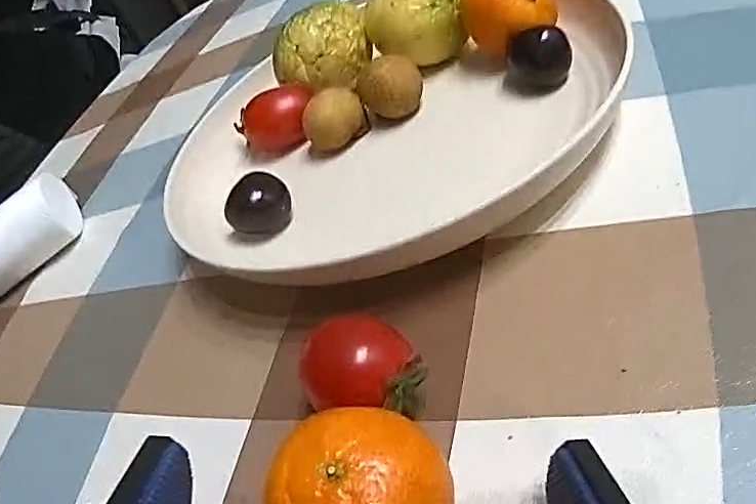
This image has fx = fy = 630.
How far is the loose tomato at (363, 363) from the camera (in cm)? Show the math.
Actual span ~ 3.1 cm
Opposite edges: (300, 360), (422, 367)
Apparent span = sqrt((422 - 300)**2 + (367 - 360)**2) = 122 px
Depth = focal length * actual span / apparent span = 630 * 3.1 / 122 = 16.0 cm
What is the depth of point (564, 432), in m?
0.14
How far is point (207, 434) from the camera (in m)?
0.19
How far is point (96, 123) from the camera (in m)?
0.47
